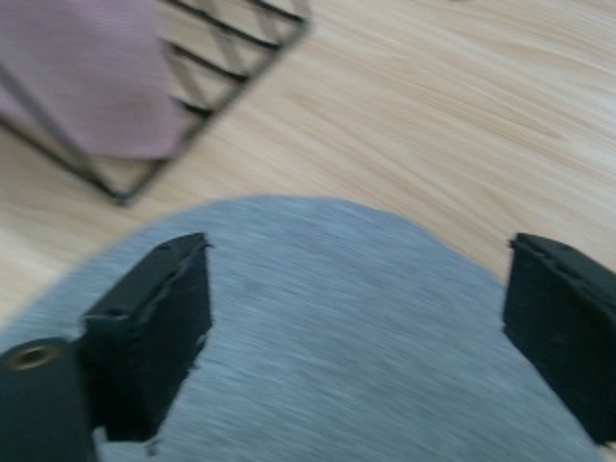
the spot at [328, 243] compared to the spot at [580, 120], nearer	the spot at [328, 243]
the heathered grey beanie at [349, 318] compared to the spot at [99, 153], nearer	the heathered grey beanie at [349, 318]
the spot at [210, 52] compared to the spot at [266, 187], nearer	the spot at [266, 187]
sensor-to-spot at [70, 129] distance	18.7 centimetres
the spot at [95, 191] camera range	20.2 centimetres
